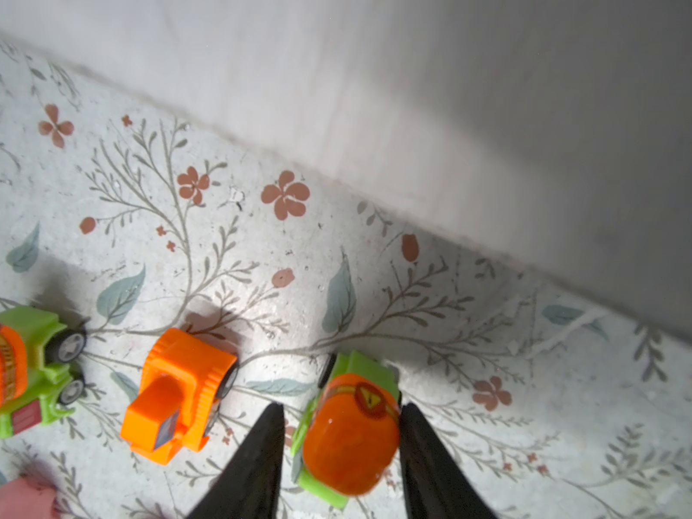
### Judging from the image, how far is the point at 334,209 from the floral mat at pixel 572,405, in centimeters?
11.2 cm

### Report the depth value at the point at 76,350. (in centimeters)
12.8 cm

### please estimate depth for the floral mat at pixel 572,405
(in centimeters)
11.1 cm

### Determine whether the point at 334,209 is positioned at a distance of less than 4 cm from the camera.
no

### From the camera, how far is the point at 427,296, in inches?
4.3 in

